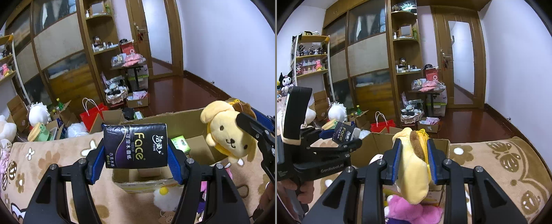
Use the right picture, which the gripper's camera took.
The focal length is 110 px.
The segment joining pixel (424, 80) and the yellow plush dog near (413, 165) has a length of 4.0 feet.
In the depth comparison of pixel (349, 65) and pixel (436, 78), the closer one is pixel (349, 65).
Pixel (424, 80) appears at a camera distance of 4.0 feet.
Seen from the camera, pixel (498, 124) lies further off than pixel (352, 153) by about 3.3 feet.
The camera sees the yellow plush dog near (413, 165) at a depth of 0.3 feet.
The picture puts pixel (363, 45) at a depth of 3.5 feet.
